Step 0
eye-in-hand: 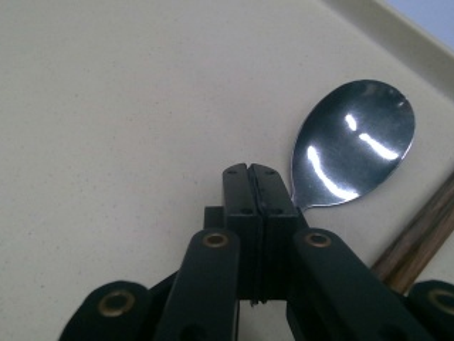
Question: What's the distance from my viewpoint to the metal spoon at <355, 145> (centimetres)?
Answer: ~11.4 centimetres

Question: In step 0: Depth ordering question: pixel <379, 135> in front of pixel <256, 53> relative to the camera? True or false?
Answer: True

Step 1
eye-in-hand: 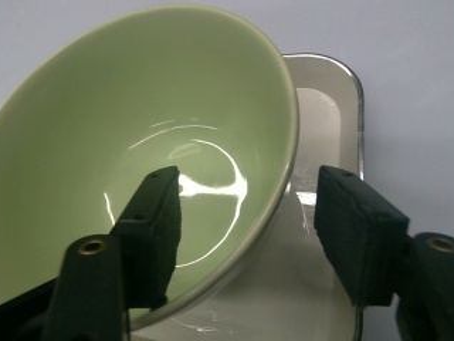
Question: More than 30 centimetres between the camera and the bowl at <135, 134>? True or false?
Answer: False

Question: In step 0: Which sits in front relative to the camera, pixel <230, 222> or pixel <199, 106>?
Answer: Pixel <230, 222>

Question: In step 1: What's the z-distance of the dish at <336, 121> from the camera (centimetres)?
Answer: ~15.6 centimetres

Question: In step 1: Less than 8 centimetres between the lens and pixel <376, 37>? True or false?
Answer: False

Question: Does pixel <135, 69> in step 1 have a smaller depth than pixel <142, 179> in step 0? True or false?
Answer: False

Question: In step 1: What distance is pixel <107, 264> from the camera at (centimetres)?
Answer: ~6.0 centimetres

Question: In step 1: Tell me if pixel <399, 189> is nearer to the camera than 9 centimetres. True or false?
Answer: False

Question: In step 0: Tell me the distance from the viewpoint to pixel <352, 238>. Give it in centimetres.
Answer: ~10.9 centimetres

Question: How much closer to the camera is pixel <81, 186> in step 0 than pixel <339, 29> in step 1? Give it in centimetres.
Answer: 6.9 centimetres

